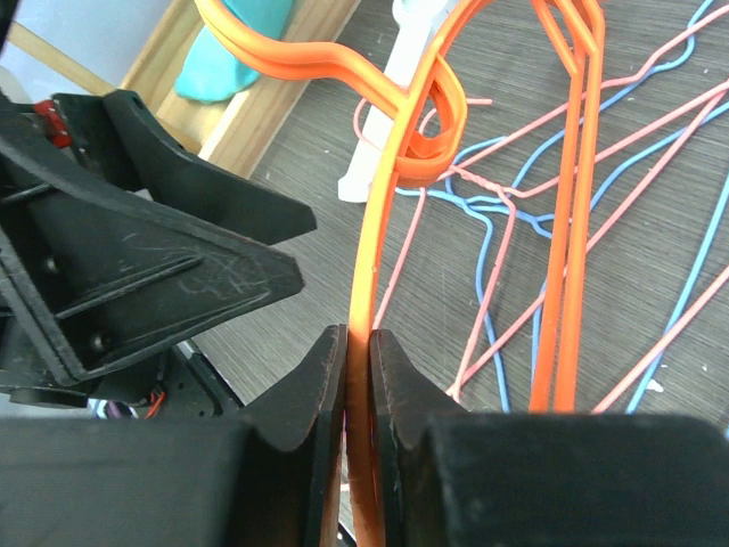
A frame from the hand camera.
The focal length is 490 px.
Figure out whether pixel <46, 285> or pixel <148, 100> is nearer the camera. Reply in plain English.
Closer: pixel <46, 285>
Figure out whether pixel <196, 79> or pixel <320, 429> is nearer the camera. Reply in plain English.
Closer: pixel <320, 429>
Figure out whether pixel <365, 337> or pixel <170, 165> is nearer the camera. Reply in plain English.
Closer: pixel <365, 337>
